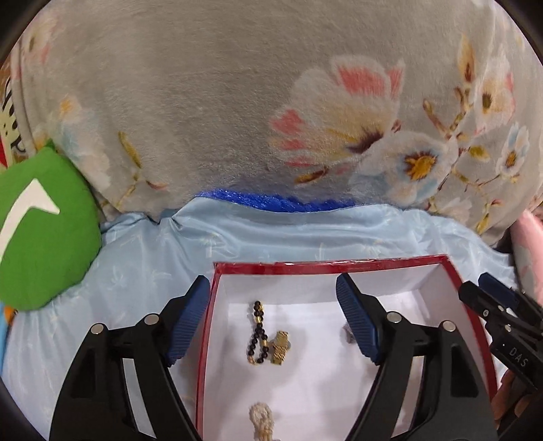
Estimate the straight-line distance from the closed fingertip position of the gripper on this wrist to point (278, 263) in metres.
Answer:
0.09

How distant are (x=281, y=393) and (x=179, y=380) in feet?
0.39

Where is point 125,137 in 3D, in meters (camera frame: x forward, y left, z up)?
(0.238, 0.219, 0.123)

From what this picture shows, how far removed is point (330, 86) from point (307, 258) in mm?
241

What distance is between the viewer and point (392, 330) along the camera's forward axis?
0.06 meters

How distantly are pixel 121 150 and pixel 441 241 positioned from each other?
0.59 metres

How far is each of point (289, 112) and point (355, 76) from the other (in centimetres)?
9.8

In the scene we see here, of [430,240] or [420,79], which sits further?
[430,240]

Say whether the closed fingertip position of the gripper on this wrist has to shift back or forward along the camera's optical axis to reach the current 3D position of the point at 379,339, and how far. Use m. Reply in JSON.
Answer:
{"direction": "back", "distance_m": 0.066}

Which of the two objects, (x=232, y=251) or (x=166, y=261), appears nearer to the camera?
(x=166, y=261)

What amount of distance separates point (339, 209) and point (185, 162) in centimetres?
24.4

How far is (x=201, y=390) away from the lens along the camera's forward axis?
0.11 m

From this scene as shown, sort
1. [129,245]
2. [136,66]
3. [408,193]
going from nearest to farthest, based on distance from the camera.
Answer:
[136,66] < [129,245] < [408,193]

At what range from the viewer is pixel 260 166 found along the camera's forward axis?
30.9 cm

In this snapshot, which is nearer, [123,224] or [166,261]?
[166,261]

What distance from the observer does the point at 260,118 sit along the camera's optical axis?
24.6 cm

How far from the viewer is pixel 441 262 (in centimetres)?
23.3

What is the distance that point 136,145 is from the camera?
252 millimetres

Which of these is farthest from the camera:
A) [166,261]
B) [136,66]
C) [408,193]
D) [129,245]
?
[408,193]

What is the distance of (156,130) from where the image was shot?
0.791 feet

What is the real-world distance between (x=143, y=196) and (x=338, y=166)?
13.43 inches

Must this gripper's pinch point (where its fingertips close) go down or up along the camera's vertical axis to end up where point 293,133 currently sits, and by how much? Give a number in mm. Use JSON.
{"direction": "up", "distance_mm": 151}

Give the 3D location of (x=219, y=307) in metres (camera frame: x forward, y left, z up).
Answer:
(0.204, 0.056, -0.093)

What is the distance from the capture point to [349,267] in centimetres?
22.2

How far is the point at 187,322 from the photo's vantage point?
3.15 inches

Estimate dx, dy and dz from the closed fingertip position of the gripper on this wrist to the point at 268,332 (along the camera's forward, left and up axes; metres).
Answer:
(0.106, 0.003, -0.106)

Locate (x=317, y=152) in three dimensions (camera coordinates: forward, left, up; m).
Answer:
(0.285, -0.066, 0.098)
